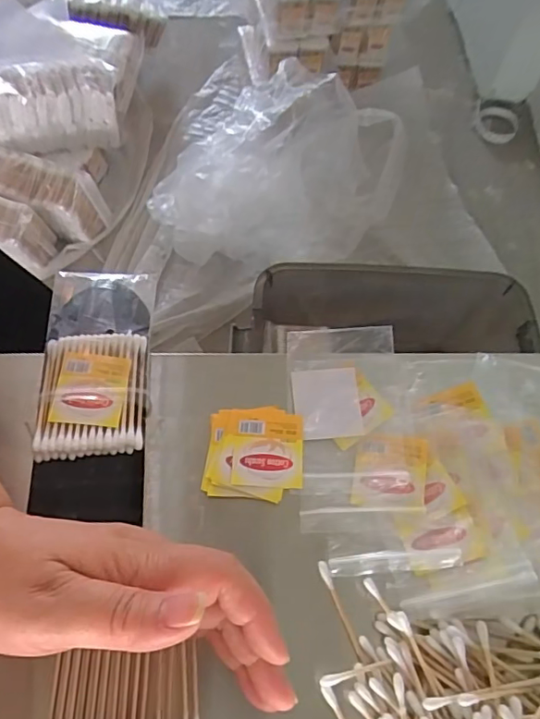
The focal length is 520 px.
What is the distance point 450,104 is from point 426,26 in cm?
21.0

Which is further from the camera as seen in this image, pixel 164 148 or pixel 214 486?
pixel 164 148

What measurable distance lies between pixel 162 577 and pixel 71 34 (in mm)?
1022

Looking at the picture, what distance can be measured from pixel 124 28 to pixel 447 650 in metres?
1.05

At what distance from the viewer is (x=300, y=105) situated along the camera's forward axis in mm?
705

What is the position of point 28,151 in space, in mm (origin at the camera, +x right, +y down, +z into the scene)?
(-391, -337, 845)

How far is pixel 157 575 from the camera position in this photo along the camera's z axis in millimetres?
205

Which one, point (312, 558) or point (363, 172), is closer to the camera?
point (312, 558)

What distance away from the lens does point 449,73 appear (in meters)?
1.26

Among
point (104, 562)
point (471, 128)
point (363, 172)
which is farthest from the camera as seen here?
point (471, 128)

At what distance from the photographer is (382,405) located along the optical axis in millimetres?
312

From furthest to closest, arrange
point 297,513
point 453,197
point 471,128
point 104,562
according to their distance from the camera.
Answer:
1. point 471,128
2. point 453,197
3. point 297,513
4. point 104,562

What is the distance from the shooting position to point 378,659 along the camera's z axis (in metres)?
0.26

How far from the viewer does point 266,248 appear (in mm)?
838

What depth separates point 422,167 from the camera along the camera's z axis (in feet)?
3.25

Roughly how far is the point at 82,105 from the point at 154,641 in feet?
2.78

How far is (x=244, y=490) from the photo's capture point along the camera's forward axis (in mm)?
289

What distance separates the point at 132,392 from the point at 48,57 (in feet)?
2.52

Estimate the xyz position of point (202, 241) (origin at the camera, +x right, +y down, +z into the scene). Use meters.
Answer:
(-0.099, -0.174, 0.771)

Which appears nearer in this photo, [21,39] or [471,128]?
[21,39]

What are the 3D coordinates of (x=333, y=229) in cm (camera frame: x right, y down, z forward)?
(10.2, -21.0, 84.4)

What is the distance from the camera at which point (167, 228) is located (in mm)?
868

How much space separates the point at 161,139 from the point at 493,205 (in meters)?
0.65
